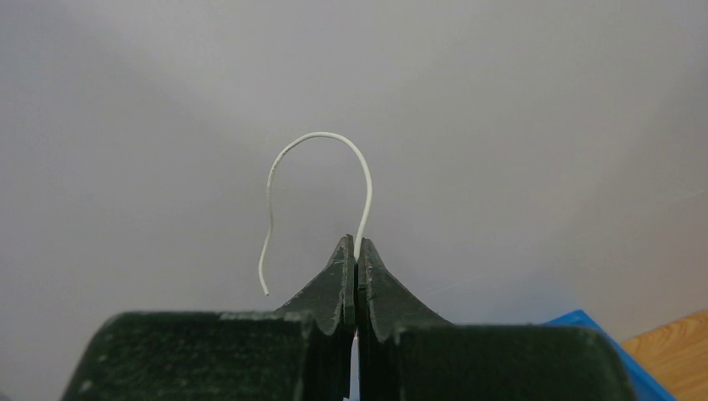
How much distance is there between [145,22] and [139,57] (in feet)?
0.07

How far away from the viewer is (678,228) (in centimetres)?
41.3

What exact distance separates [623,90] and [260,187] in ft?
1.02

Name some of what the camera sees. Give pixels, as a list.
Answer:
- white cable (321,134)

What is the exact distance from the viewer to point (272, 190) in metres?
0.27

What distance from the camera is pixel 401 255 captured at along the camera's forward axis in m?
0.33

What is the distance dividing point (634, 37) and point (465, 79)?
0.14 meters

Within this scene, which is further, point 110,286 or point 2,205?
point 110,286

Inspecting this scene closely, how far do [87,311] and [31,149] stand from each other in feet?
0.44

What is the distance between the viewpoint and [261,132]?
248 millimetres

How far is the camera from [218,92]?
230 mm

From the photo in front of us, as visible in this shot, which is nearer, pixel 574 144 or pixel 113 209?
pixel 113 209

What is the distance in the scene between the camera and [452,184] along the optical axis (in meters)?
0.31

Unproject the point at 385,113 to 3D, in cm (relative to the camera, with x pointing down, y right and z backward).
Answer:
(-6.6, 1.8, -26.3)

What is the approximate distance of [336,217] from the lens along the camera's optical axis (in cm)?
29.5

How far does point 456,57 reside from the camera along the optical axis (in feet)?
0.84

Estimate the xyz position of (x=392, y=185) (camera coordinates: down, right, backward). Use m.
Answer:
(-0.015, 0.026, -0.294)

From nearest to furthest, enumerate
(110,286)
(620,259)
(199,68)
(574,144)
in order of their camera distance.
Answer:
(199,68)
(110,286)
(574,144)
(620,259)
